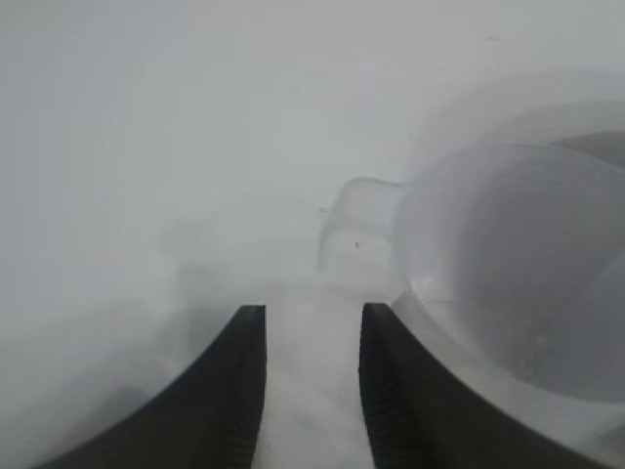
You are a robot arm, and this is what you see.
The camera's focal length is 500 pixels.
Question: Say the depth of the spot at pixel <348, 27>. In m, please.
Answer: About 0.318m.

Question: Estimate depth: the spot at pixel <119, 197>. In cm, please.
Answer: About 23.7cm.

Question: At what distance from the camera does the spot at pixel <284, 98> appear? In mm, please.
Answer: About 280mm.

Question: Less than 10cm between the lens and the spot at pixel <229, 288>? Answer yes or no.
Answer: No.

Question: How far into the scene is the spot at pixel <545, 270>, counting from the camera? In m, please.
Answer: About 0.208m.

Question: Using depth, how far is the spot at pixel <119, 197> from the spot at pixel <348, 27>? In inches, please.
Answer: About 7.0in.

